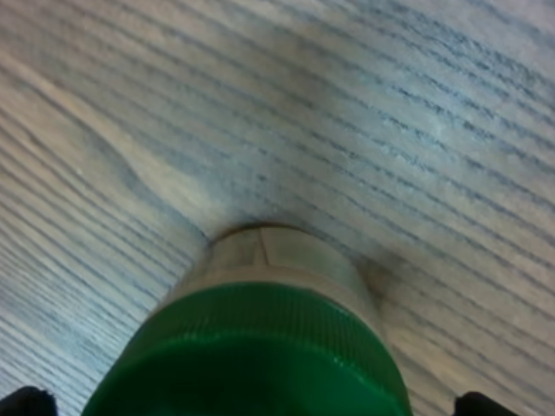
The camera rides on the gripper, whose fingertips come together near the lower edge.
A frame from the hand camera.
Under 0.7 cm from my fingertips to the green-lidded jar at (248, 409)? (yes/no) No.
